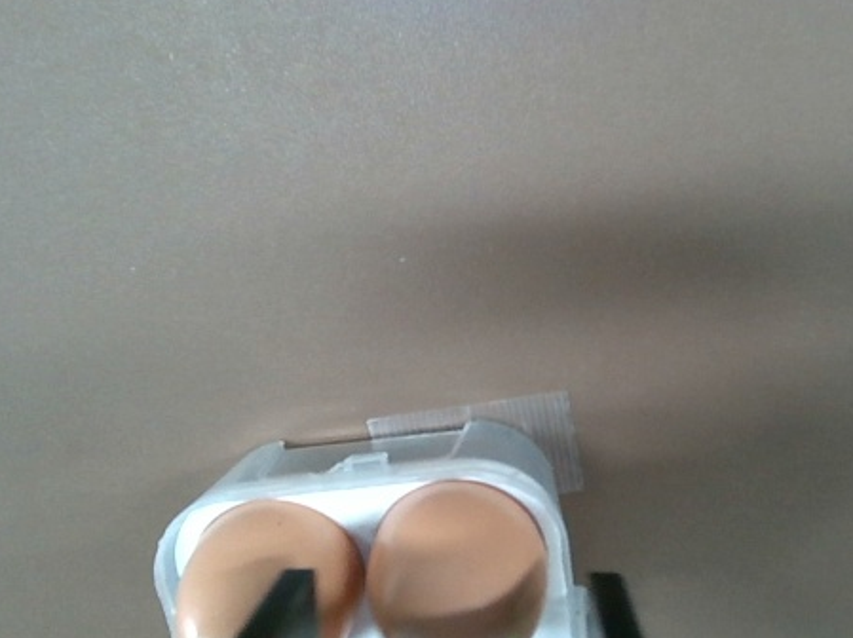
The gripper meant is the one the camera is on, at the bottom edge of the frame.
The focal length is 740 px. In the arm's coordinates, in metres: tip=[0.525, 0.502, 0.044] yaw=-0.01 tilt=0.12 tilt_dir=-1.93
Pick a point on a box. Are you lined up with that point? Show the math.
Box: pixel (255, 488)
Going straight down, the gripper lands at: (455, 608)
Error right in the picture ≈ -0.051 m
Error up in the picture ≈ 0.019 m
Picture right, in the arm's axes = (cos(yaw), sin(yaw)) = (cos(-0.01), sin(-0.01)) = (1.000, -0.010)
Picture up, in the arm's axes = (-sin(yaw), cos(yaw)) = (0.010, 1.000)
Move = error right · picture right + error up · picture up = -0.051 · (1.000, -0.010) + 0.019 · (0.010, 1.000) = (-0.051, 0.020) m
New position = tip + move = (0.525, 0.502) + (-0.051, 0.020) = (0.474, 0.522) m
Distance to move = √((-0.051)² + 0.020²) = 0.055 m
Lined up (within 0.02 m)? 0.055 ≥ 0.02, so no
